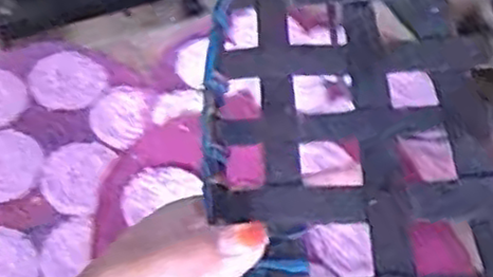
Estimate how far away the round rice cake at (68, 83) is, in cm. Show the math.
Edges: (27, 79), (108, 79)
Actual span ≈ 8.8 cm
Apparent span = 108 - 27 = 81 px
Focal length ≈ 750 px
Depth = focal length * actual span / apparent span = 750 * 8.8 / 81 = 81.5 cm
